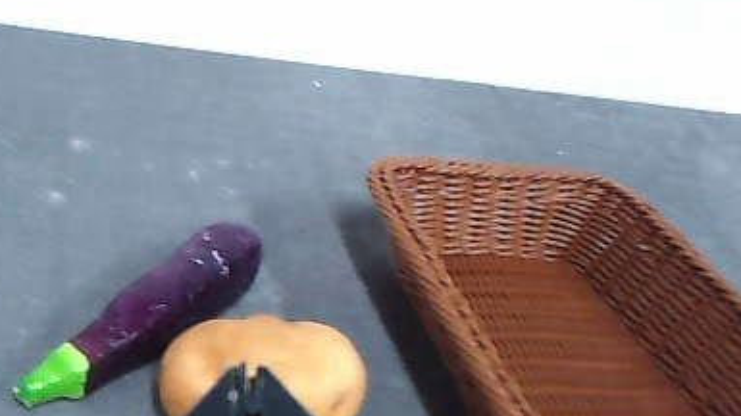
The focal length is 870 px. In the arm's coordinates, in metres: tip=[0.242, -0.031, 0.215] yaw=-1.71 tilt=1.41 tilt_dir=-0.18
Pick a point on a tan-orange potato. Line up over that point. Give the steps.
Tan-orange potato: pixel (312, 357)
Spot straight below the gripper: below the image
Gap right in the image: about 0.062 m
Gap up in the image: about 0.203 m
Image right, in the arm's axes = (cos(yaw), sin(yaw)) = (cos(-1.71), sin(-1.71)) = (-0.139, -0.990)
Image up, in the arm's axes = (-sin(yaw), cos(yaw)) = (0.990, -0.139)
Move = gap right * image right + gap up * image up = 0.062 * (-0.139, -0.990) + 0.203 * (0.990, -0.139) = (0.192, -0.090) m
Goal = tip + move = (0.242, -0.031) + (0.192, -0.090) = (0.434, -0.121) m
Length of the move = sqrt(0.192^2 + (-0.090)^2) = 0.212 m
Lined up before moving (within 0.02 m)? 0.212 >= 0.02, so no
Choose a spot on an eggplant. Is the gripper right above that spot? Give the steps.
Eggplant: pixel (208, 274)
Spot straight below the gripper: below the image
Gap right in the image: about 0.016 m
Gap up in the image: about 0.279 m
Image right, in the arm's axes = (cos(yaw), sin(yaw)) = (cos(-1.71), sin(-1.71)) = (-0.139, -0.990)
Image up, in the arm's axes = (-sin(yaw), cos(yaw)) = (0.990, -0.139)
Move = gap right * image right + gap up * image up = 0.016 * (-0.139, -0.990) + 0.279 * (0.990, -0.139) = (0.274, -0.055) m
Goal = tip + move = (0.242, -0.031) + (0.274, -0.055) = (0.516, -0.086) m
Length of the move = sqrt(0.274^2 + (-0.055)^2) = 0.279 m
Lined up (within 0.02 m)? 0.279 >= 0.02, so no
